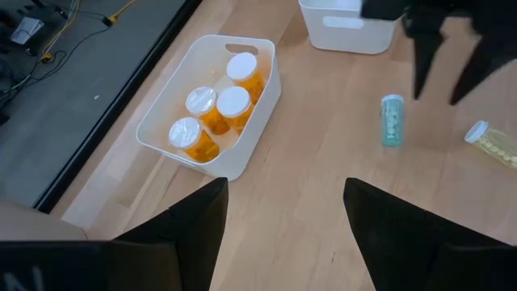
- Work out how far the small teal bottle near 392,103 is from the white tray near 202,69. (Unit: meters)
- 0.291m.
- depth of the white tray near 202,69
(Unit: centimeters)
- 43.0cm.
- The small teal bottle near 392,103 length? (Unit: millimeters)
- 67mm.
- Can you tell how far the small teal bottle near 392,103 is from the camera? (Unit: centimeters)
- 33.4cm.
